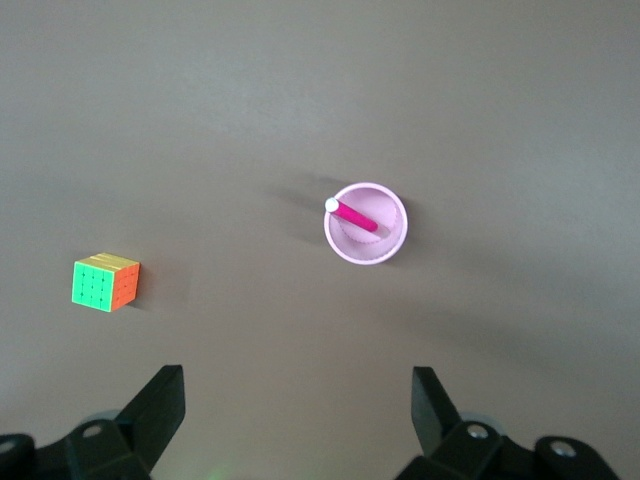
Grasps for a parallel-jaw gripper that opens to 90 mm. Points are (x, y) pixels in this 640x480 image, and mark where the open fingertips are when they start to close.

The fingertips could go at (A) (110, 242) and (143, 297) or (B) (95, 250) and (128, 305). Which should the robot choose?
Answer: B

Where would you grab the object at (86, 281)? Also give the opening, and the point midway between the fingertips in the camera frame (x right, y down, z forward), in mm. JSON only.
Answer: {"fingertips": [[97, 251], [121, 309]], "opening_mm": 90, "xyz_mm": [-305, 52, 550]}

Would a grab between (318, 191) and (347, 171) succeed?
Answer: No

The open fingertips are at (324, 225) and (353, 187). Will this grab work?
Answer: Yes

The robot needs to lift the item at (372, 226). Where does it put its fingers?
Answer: [[330, 218], [348, 196]]

